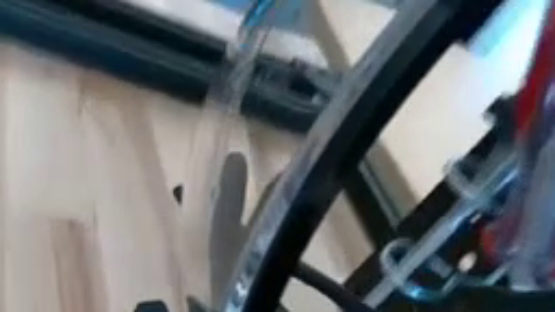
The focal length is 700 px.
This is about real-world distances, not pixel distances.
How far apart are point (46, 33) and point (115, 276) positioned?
18.0cm

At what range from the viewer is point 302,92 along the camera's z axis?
0.090m

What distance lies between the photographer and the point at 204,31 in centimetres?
56.2

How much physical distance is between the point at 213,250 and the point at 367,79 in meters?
0.031

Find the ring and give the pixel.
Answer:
(397, 120)

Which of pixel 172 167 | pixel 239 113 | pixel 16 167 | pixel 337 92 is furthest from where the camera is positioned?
pixel 172 167

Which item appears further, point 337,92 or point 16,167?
point 16,167

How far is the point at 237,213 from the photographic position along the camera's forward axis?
0.090 meters

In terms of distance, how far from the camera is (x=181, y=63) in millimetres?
463

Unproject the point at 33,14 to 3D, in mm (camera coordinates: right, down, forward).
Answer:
(-144, -85, 406)

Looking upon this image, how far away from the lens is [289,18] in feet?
0.339

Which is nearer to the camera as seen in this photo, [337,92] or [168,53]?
[337,92]

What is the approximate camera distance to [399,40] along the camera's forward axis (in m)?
0.078

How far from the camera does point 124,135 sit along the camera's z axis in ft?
1.283

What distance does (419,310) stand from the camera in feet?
0.798

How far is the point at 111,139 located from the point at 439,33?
12.63 inches

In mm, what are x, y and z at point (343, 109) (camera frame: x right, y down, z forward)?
(6, -5, 78)

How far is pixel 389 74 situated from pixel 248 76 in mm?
33
